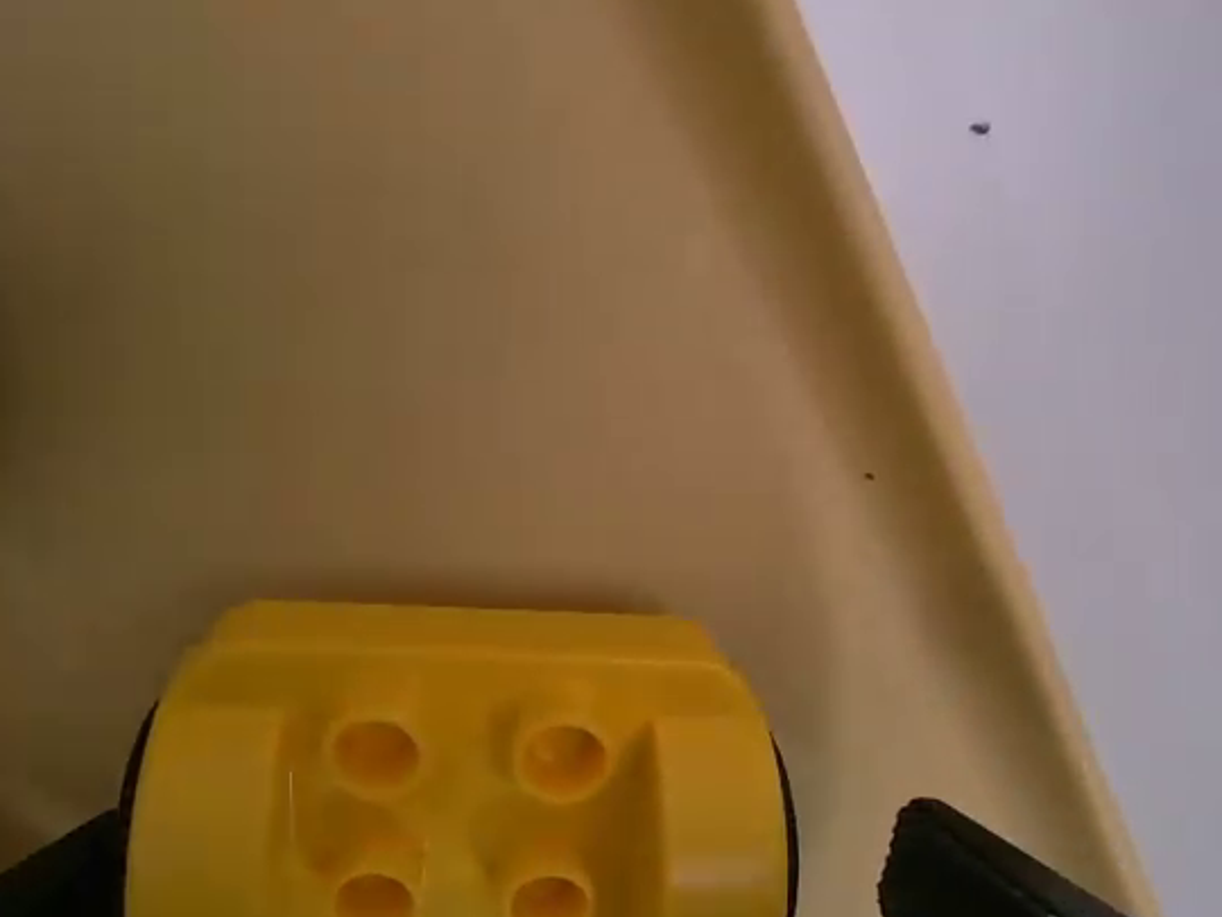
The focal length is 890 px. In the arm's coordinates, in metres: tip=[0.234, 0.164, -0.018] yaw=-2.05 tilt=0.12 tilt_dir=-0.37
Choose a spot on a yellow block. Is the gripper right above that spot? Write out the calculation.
Yellow block: pixel (465, 832)
Where the gripper would land: (521, 854)
Gap right in the image ≈ -0.006 m
Gap up in the image ≈ 0.011 m
Image right, in the arm's axes = (cos(yaw), sin(yaw)) = (cos(-2.05), sin(-2.05)) = (-0.461, -0.887)
Image up, in the arm's axes = (-sin(yaw), cos(yaw)) = (0.887, -0.461)
Move = gap right × image right + gap up × image up = -0.006 × (-0.461, -0.887) + 0.011 × (0.887, -0.461) = (0.013, 0.000) m
New position = tip + move = (0.234, 0.164) + (0.013, 0.000) = (0.247, 0.164) m
Length of the move = √(0.013² + 0.000²) = 0.013 m
Lined up (within 0.02 m)? 0.013 < 0.02, so yes
